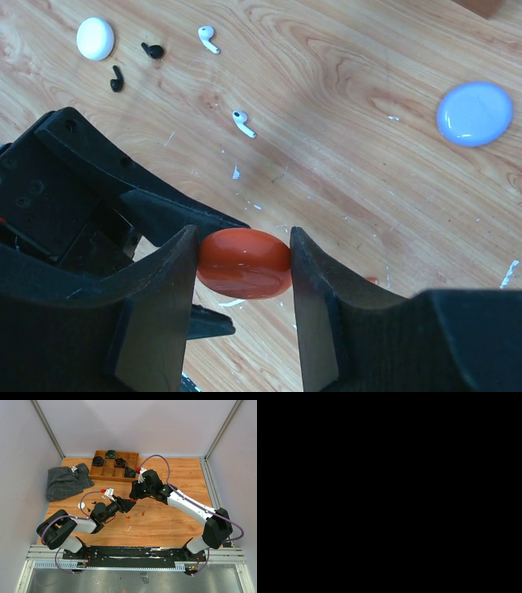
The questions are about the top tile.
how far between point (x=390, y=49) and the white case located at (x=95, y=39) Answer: about 33.6 centimeters
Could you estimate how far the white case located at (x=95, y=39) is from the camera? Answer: about 38.0 centimeters
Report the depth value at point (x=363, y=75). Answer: about 28.7 centimeters
